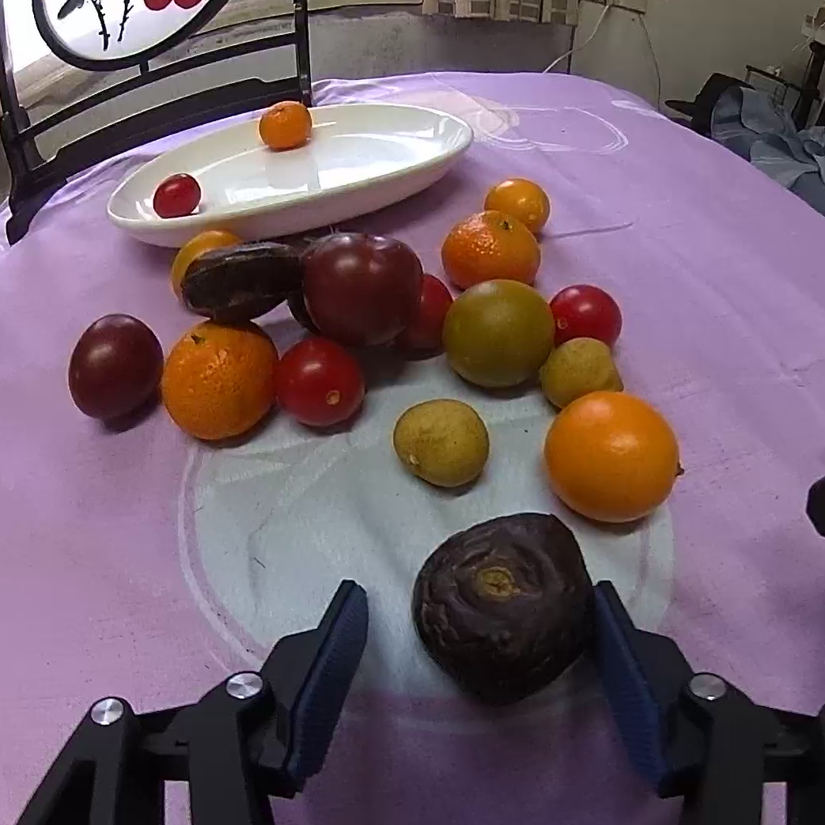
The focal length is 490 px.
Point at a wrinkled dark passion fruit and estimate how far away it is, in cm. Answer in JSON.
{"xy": [501, 621], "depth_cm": 9.8}
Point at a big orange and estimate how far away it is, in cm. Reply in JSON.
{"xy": [610, 456], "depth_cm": 12.3}
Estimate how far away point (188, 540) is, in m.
0.131
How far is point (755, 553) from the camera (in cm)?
13.8
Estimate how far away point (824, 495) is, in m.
0.103
